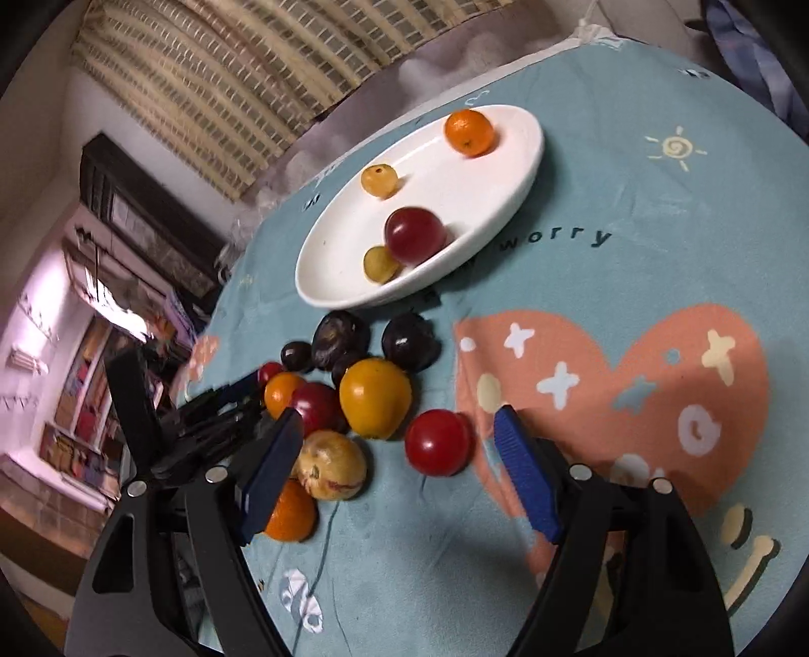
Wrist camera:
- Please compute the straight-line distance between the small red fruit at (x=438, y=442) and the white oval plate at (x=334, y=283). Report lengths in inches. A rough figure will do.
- 8 inches
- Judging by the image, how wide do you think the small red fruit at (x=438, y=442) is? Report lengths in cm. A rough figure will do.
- 3 centimetres
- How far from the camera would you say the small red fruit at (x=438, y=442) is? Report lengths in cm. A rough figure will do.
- 12 centimetres
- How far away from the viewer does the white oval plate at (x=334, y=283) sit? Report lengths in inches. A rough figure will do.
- 11 inches
